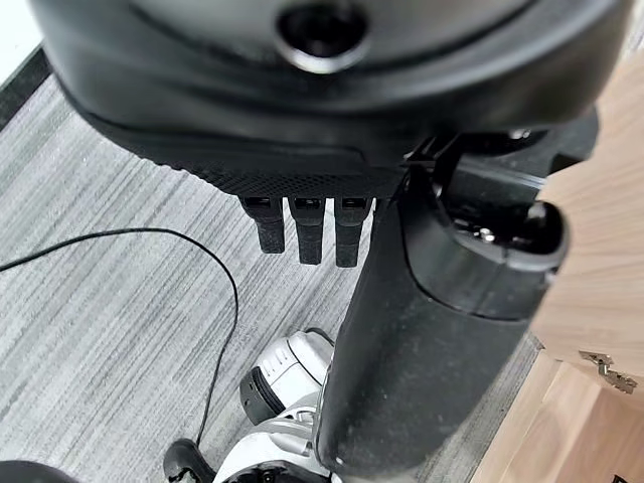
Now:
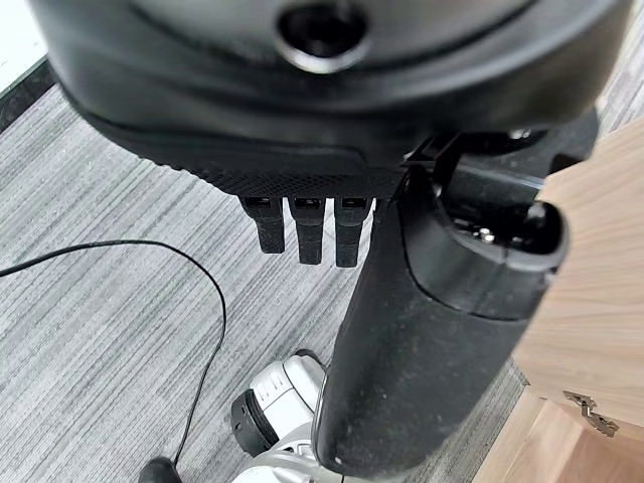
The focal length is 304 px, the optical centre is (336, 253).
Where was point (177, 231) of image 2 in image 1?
[177, 221]
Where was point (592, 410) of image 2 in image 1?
[609, 367]
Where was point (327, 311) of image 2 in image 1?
[333, 289]
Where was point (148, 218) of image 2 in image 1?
[147, 210]
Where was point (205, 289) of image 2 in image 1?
[211, 276]
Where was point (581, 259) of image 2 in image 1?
[589, 211]
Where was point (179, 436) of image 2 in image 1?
[199, 418]
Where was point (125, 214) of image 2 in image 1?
[124, 208]
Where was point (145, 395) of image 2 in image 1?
[162, 382]
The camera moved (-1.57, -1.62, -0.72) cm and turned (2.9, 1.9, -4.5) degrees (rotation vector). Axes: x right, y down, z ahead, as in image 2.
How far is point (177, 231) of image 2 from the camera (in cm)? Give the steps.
Match in image 1: (177, 221)
Lens distortion: small
With the camera's turn undone = (177, 221) rotated by (-2.9, -1.9, 4.5) degrees = (167, 223)
Disparity in x = 167 − 177 = -10 px
Pixels from centre = 167 − 336 = -169 px
Depth = (focal length × move right − pixels from centre × move ahead) / disparity = (304 × (-1.57) − (-169) × (-0.72)) / (-10) = (-477.28 − 121.68) / (-10) = -598.96 / (-10) = 59.9 cm
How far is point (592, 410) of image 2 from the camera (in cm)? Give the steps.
Match in image 1: (609, 367)
Lens distortion: small
With the camera's turn undone = (609, 367) rotated by (-2.9, -1.9, 4.5) degrees = (587, 402)
Disparity in y = 402 − 410 = -8 px, too small to triangulate
Depth by eye ≈ 53.1 cm
